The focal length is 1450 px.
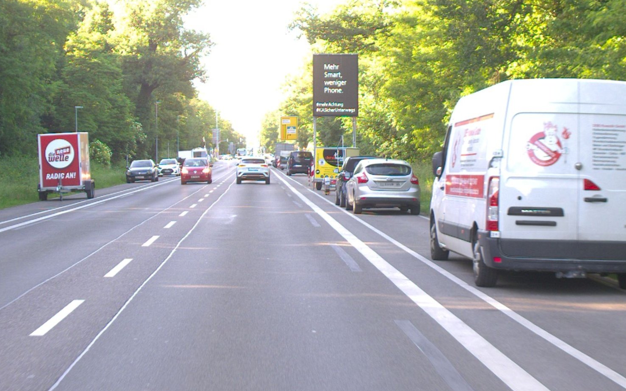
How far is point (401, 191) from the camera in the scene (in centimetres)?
3782

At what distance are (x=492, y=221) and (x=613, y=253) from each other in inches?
55.4

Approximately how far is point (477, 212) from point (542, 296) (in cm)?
204

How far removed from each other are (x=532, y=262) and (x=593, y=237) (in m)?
0.74

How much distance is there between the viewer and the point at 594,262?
1626 centimetres

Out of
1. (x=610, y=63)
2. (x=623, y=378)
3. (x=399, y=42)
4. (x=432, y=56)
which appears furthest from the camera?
(x=399, y=42)

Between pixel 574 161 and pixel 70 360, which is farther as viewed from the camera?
pixel 574 161

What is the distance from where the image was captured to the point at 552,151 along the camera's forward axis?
1631cm

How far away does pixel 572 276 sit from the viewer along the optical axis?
16239 mm

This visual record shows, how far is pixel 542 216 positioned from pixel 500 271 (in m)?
0.95

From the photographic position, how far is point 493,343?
39.8 feet

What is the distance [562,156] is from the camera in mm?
16286

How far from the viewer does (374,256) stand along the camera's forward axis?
22.1 meters

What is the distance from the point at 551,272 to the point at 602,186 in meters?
1.11

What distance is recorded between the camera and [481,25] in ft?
179

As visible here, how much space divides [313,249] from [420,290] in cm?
692

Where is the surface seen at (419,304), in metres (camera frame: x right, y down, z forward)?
(1.10, 1.13, 15.08)

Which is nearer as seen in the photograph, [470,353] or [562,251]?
[470,353]

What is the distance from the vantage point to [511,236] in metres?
16.3

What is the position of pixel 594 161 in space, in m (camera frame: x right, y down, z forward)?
(3.15, -0.37, 16.27)

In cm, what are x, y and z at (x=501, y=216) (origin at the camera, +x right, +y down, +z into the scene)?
(211, 23, 1628)

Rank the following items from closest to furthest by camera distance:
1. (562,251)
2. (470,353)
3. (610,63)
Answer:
(470,353)
(562,251)
(610,63)

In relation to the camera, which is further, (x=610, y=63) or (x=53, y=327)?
(x=610, y=63)
